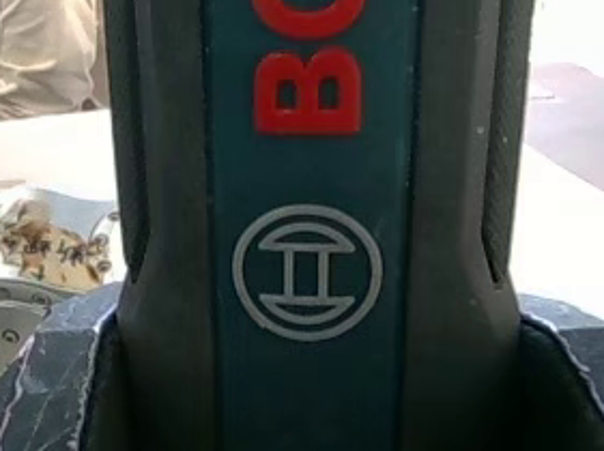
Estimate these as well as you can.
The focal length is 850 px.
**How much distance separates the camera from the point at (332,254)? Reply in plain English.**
I'd say 67 millimetres.

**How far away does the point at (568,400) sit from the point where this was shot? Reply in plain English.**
The point at (568,400) sits about 70 millimetres away.

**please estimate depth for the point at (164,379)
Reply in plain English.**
It's 73 millimetres away.

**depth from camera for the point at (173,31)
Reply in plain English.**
Looks like 63 millimetres.

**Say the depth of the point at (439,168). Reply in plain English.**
65 millimetres, roughly.

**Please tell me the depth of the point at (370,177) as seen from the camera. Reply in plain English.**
About 65 millimetres from the camera.

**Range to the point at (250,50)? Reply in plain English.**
It's about 62 millimetres away.

